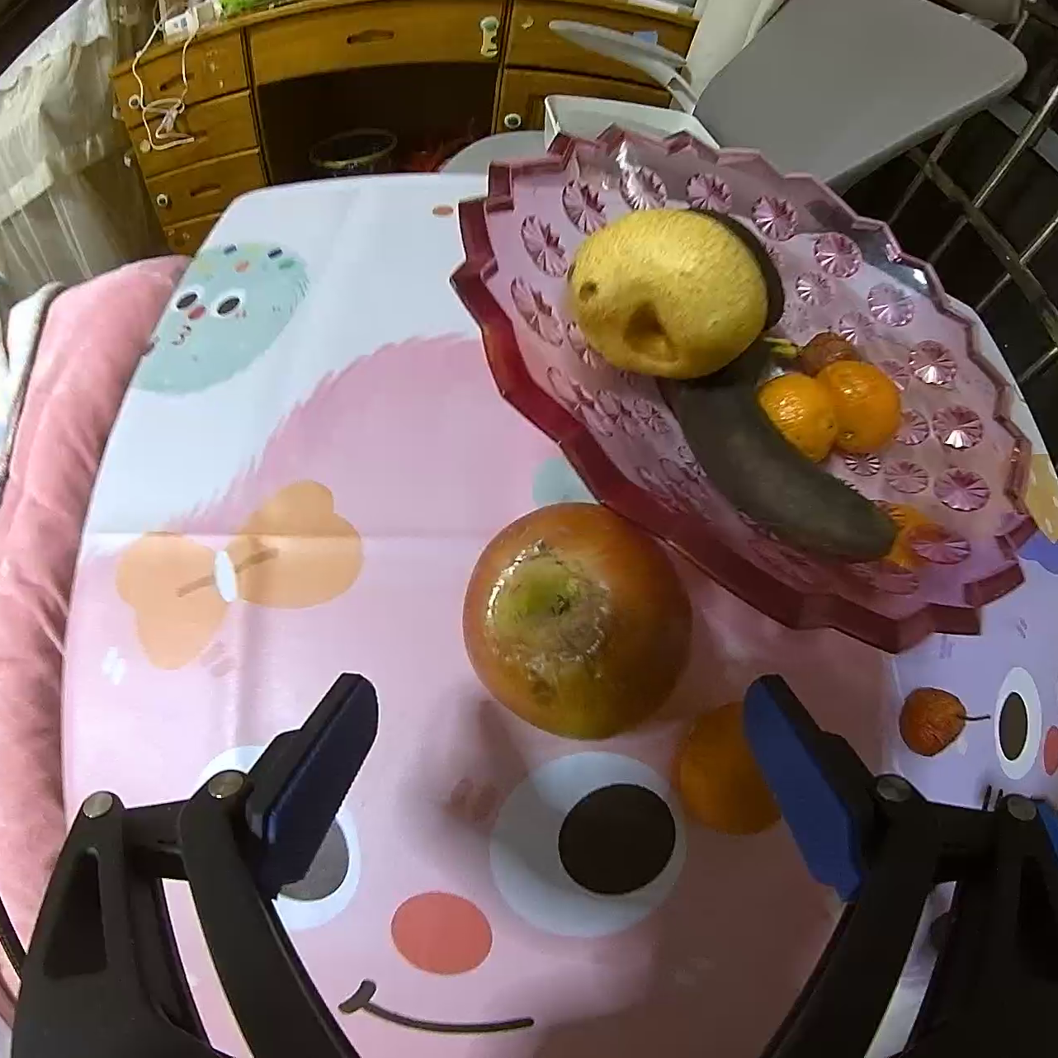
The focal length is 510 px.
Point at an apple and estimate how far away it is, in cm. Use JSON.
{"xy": [578, 609], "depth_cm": 12.2}
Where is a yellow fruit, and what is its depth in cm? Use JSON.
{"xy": [669, 295], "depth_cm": 14.6}
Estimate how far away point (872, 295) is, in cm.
22.7
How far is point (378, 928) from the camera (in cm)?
12.8
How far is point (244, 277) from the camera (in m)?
0.214
